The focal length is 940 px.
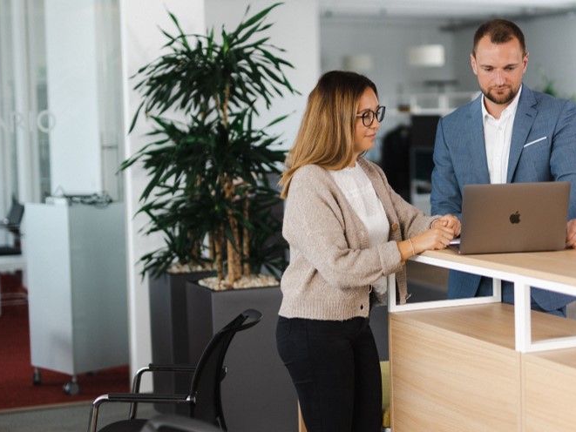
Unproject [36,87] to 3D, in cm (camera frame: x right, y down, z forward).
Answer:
(-150, -77, 556)

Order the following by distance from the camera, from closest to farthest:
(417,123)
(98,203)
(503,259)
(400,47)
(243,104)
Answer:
(503,259) < (98,203) < (243,104) < (417,123) < (400,47)

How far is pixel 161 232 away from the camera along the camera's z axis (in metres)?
5.63

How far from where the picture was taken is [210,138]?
4642mm

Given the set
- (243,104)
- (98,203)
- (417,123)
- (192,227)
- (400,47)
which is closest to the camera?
(192,227)

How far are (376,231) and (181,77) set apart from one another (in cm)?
229

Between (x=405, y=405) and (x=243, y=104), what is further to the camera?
(x=243, y=104)

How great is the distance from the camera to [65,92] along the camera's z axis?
5652 millimetres

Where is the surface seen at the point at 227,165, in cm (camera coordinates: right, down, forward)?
(-30, -25, 468)

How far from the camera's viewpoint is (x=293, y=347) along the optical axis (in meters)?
2.74

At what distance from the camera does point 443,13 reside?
1652cm

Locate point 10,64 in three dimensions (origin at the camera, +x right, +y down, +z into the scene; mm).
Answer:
(-1640, -897, 5510)

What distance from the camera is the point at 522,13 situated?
16420mm

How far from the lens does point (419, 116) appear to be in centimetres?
1465

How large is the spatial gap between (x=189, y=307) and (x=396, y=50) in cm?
1455

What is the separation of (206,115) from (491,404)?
9.04 ft

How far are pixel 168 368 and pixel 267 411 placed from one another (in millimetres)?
1543

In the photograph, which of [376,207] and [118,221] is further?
[118,221]

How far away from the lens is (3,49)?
547 cm

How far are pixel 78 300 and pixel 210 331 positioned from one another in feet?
4.70

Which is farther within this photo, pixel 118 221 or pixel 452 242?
pixel 118 221

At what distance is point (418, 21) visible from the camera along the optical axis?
1861 cm

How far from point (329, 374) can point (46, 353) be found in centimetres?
349
